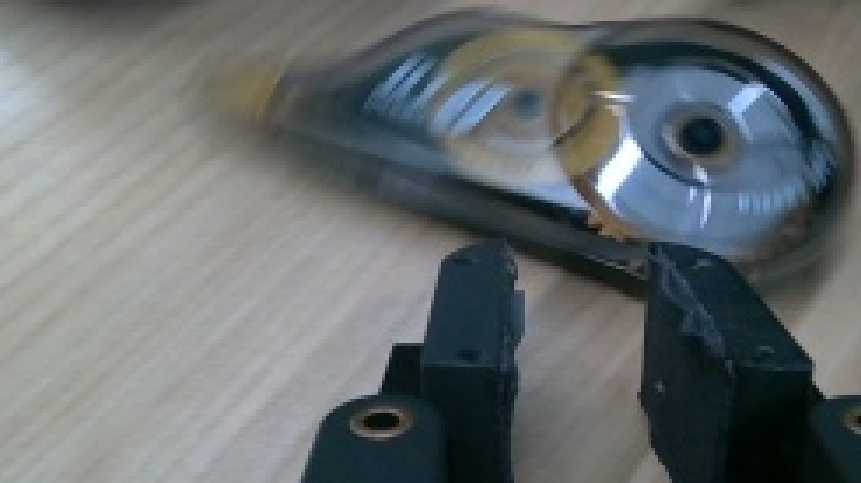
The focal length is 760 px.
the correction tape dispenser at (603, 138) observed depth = 0.116 metres
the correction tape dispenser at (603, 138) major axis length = 0.088 metres
